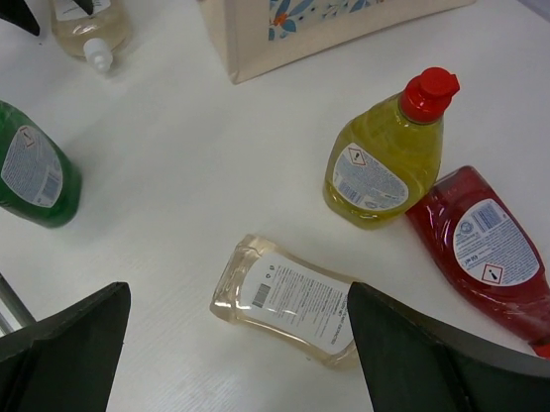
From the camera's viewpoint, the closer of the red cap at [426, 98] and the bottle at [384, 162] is the red cap.
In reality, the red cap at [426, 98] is 28 millimeters wide.
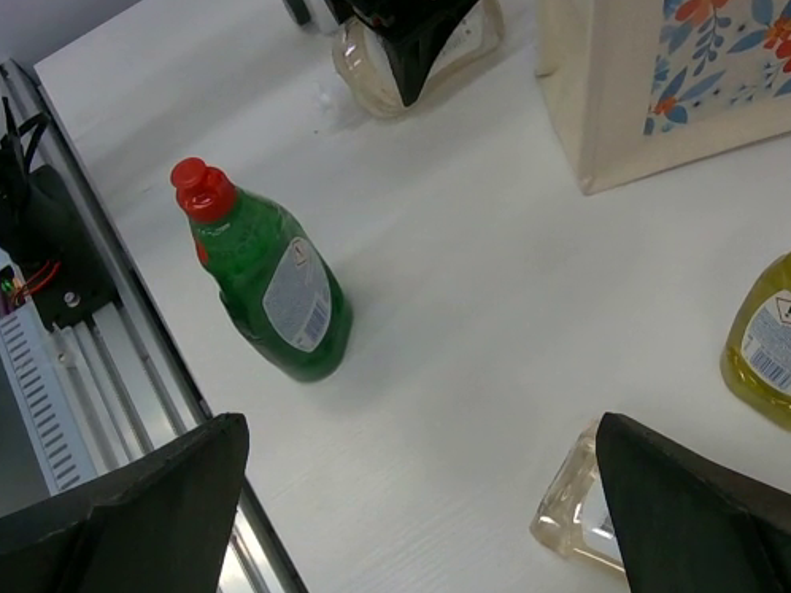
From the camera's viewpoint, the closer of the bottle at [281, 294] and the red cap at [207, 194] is the red cap.
